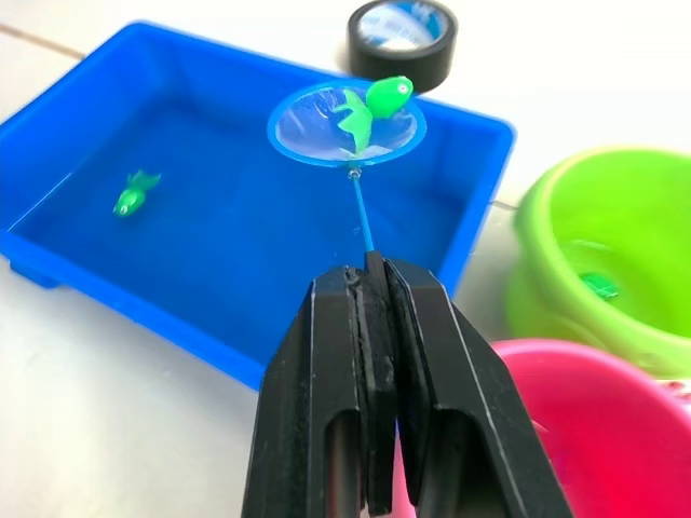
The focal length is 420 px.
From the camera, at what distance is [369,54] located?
13.42 inches

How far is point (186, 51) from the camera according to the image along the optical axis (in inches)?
11.99

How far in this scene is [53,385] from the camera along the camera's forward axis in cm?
23.8

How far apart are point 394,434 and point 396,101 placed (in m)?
0.17

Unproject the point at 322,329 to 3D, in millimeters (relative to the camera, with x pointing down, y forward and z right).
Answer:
(11, 65, -4)

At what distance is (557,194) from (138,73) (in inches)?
12.19

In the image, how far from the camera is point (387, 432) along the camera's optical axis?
63 mm

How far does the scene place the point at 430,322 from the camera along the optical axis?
2.58 inches

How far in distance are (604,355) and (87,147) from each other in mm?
346

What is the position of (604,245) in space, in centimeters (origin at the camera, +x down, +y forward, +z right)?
(-0.6, 25.3, 15.6)

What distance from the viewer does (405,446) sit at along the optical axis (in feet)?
0.21

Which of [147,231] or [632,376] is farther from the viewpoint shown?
[147,231]

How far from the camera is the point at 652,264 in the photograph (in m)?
0.24

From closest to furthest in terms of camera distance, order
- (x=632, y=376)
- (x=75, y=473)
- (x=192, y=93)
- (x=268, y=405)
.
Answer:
(x=268, y=405) → (x=632, y=376) → (x=75, y=473) → (x=192, y=93)

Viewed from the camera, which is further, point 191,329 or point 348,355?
point 191,329

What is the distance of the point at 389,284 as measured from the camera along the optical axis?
82 millimetres

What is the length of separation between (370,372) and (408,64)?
324 mm
